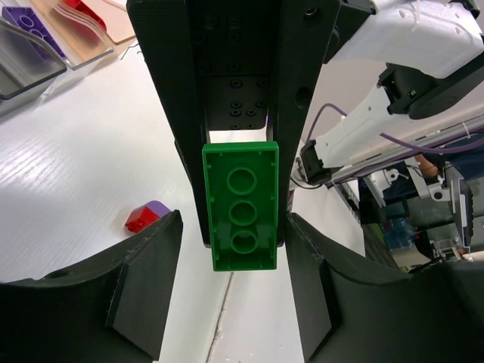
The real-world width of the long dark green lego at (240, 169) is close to 0.033 meters.
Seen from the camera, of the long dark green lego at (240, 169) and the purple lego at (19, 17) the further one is the purple lego.
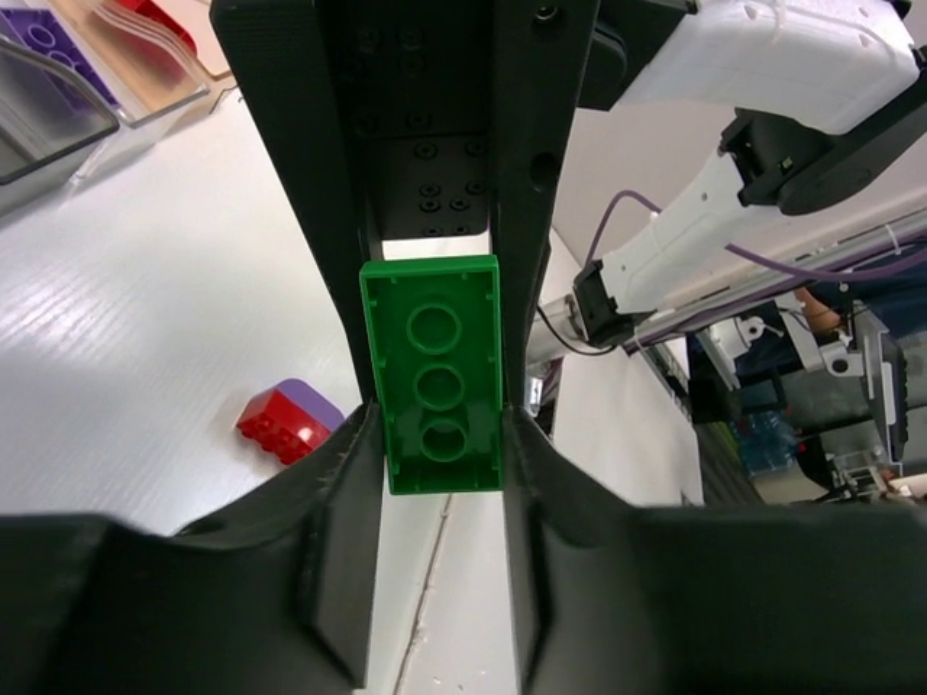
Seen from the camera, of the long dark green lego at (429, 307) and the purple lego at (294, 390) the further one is the purple lego.
